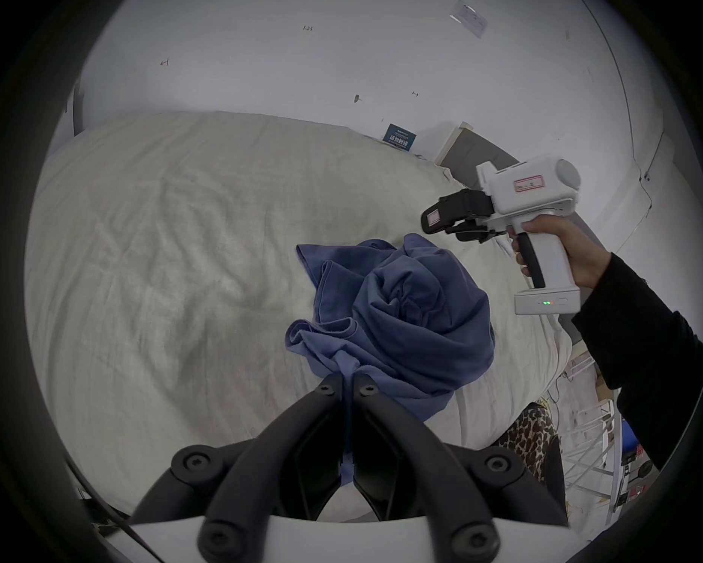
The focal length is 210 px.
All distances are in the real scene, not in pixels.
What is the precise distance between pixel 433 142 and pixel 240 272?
4.277 ft

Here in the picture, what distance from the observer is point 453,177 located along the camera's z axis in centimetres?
95.1

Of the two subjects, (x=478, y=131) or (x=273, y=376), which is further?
(x=478, y=131)

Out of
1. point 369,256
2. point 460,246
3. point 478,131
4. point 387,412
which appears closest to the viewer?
point 387,412

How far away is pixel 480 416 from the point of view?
228mm

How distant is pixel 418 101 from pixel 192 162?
1104 mm

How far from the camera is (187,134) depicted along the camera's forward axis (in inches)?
14.66

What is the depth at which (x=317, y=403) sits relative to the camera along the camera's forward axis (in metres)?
0.078

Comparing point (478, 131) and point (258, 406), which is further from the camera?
point (478, 131)

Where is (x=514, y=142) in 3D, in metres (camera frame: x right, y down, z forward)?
(1.186, -1.007, 1.029)

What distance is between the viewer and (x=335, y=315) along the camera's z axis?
0.232 meters

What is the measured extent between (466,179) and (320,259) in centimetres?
98.5

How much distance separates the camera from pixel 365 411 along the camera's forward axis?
2.95 inches

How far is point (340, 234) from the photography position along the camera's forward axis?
0.330 m

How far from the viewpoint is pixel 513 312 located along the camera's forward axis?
0.412 metres

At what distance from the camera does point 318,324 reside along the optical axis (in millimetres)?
218

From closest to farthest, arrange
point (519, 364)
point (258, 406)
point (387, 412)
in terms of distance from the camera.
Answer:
1. point (387, 412)
2. point (258, 406)
3. point (519, 364)

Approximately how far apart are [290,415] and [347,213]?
348 millimetres

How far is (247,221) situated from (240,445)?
0.282 m

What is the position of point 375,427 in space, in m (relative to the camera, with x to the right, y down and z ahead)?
(0.009, 0.055, 0.067)

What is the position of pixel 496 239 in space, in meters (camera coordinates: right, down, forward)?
(0.508, -0.146, 0.627)

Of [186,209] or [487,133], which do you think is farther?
[487,133]

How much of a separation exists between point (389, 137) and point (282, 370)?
3.966ft
